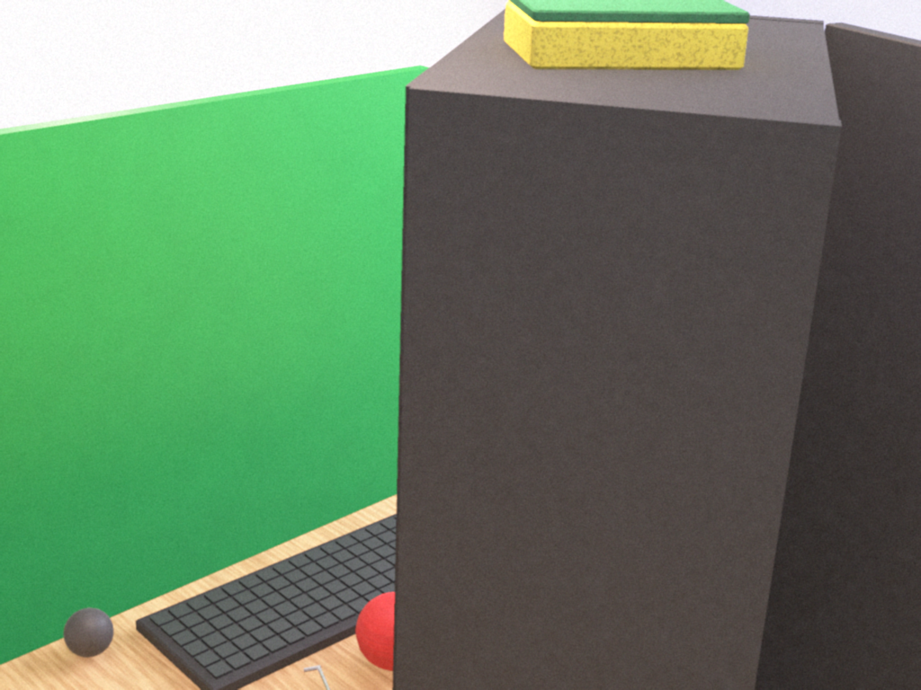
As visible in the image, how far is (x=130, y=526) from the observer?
57.17 inches

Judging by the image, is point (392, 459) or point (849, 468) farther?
point (392, 459)

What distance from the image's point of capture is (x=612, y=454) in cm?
66.2

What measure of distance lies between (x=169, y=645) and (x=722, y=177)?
75.7 centimetres

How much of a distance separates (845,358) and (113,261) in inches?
30.14

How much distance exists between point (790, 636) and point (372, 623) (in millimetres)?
360

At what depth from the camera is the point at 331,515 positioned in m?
1.672

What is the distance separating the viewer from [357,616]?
3.967ft

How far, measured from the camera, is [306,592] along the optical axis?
1.240 metres

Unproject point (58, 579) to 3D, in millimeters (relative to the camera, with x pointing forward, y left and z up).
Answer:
(1406, 428, -251)

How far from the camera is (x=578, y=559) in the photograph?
68.9 centimetres

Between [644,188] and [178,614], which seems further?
[178,614]

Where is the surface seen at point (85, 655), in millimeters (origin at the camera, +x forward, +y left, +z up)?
(1146, 326, -270)

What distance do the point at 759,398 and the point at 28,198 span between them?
83.9cm

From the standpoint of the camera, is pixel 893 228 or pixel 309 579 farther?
pixel 309 579

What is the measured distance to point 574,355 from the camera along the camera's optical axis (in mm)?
646

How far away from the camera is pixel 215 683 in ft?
3.653
